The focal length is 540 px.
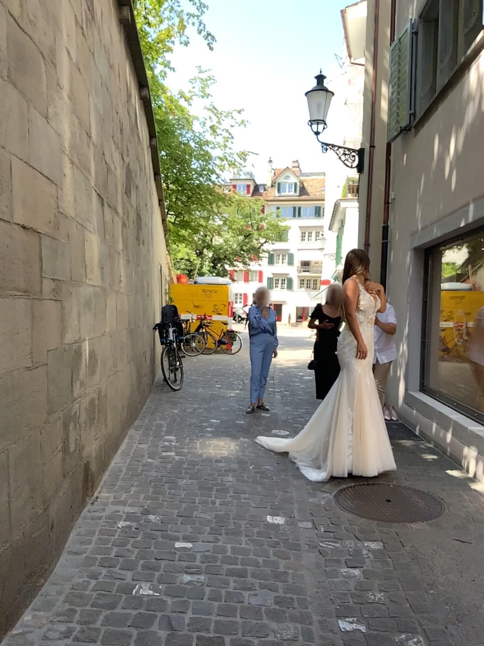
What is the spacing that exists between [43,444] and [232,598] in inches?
43.4

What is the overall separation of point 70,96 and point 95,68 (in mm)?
1009

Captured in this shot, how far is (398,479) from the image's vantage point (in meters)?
4.12

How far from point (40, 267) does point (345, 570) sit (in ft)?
6.84

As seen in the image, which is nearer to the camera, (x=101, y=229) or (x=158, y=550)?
(x=158, y=550)

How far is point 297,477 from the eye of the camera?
4.18 metres

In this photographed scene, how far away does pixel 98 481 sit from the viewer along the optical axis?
3666 millimetres

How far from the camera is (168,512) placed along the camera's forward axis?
330cm

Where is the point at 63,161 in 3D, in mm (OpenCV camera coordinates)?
(-953, -844, 2867)

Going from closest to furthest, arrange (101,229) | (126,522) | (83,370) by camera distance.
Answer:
(126,522) → (83,370) → (101,229)

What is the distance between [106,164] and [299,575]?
3256mm

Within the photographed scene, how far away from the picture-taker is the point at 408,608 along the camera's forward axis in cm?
238

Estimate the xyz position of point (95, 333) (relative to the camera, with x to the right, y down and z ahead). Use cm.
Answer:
(-102, 8, 374)

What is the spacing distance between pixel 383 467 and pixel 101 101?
350 centimetres

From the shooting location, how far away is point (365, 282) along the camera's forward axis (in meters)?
4.22

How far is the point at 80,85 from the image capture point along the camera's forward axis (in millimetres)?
3365

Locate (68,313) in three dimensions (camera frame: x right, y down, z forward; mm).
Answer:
(-960, -45, 2971)

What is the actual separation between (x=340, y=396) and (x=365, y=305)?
2.55ft

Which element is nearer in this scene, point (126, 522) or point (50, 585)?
point (50, 585)

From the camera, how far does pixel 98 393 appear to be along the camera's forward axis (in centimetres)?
381

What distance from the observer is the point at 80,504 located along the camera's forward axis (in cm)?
322

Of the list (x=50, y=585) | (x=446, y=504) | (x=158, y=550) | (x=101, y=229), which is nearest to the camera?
(x=50, y=585)
